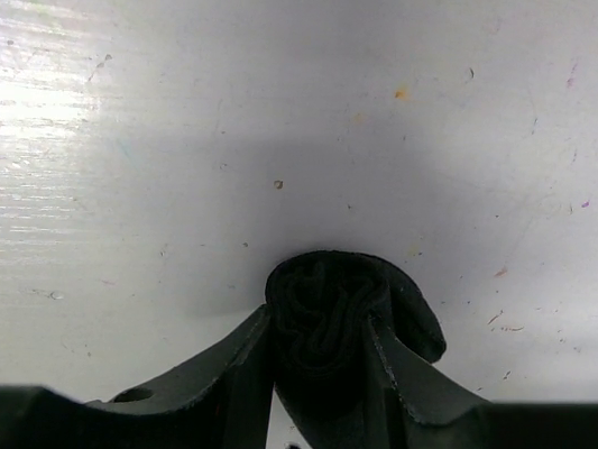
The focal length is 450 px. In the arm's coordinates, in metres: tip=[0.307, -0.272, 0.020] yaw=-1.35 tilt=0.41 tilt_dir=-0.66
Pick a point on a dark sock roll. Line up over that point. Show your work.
Dark sock roll: at (323, 293)
Where the gripper would land: (318, 317)
Offset right in the image ≈ 0.002 m
Offset up in the image ≈ 0.008 m
Image right, in the arm's axes = (cos(yaw), sin(yaw)) = (cos(-1.35), sin(-1.35)) = (0.219, -0.976)
Image up, in the arm's axes = (-sin(yaw), cos(yaw)) = (0.976, 0.219)
Move = offset right · image right + offset up · image up = 0.002 · (0.219, -0.976) + 0.008 · (0.976, 0.219) = (0.008, 0.000) m
Target = tip + move = (0.307, -0.272) + (0.008, 0.000) = (0.315, -0.272) m
Distance to move = √(0.008² + 0.000²) = 0.008 m
Lined up already (within 0.02 m)? 0.008 < 0.02, so yes
